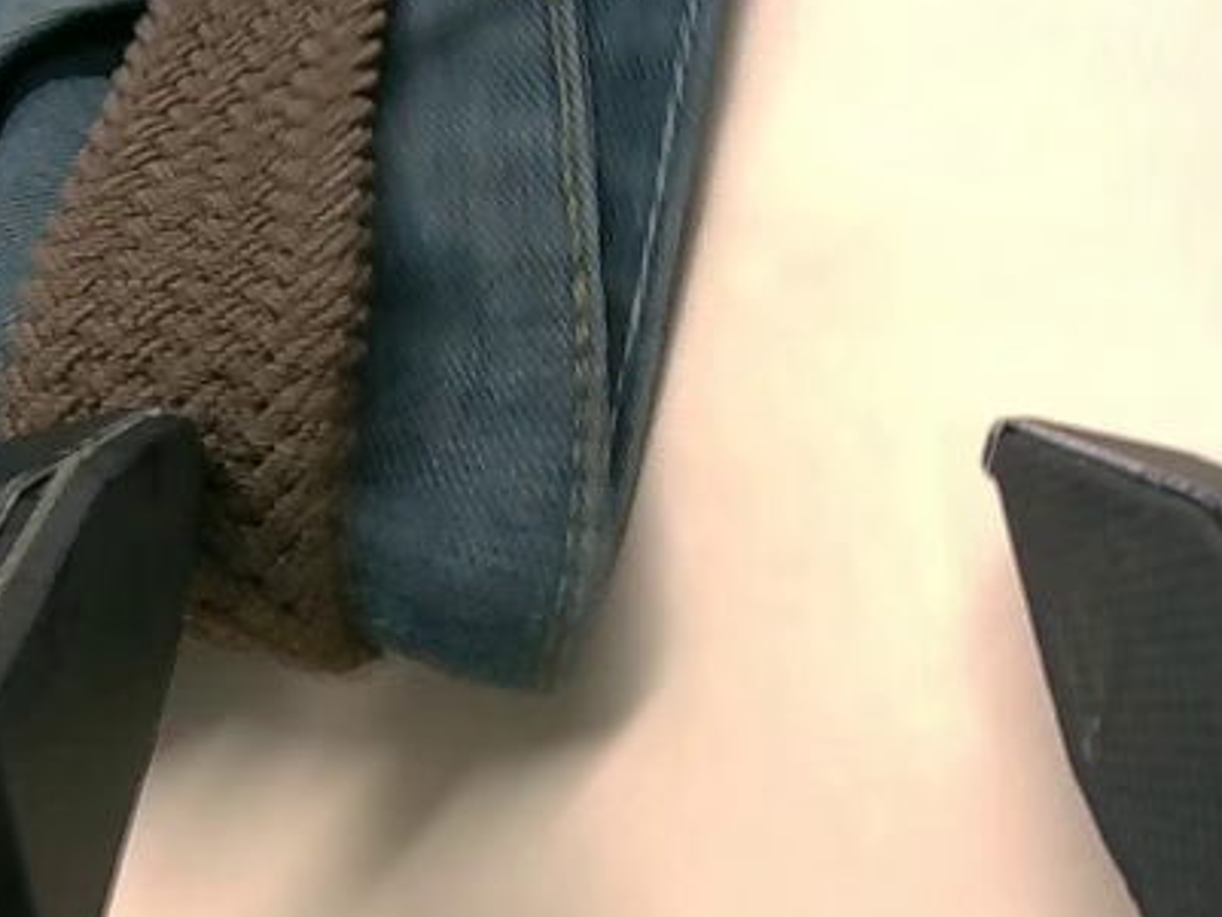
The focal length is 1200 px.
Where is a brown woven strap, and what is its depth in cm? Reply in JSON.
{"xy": [196, 284], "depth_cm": 10.5}
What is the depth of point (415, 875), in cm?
12.7
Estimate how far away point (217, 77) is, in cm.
12.1
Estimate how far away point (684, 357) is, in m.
0.14
